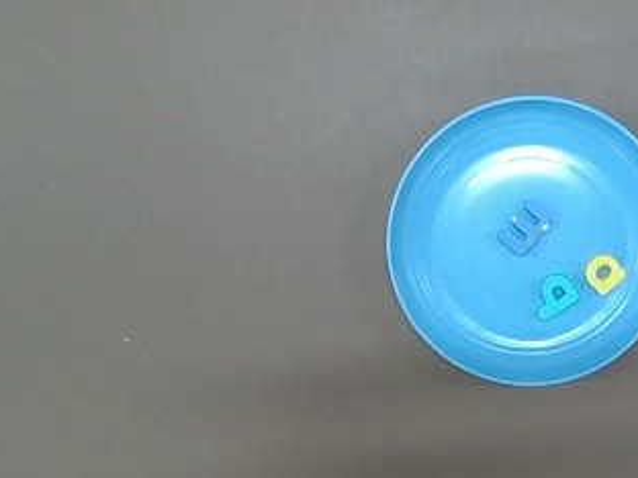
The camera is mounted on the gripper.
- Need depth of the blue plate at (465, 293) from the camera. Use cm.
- 55.1 centimetres from the camera.
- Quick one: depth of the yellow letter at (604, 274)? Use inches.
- The depth is 20.8 inches.
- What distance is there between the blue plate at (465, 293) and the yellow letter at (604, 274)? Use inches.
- I get 3.9 inches.
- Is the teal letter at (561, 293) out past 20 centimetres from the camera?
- Yes
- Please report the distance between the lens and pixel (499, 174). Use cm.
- About 54.1 centimetres from the camera.
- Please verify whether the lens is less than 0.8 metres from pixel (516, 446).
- Yes
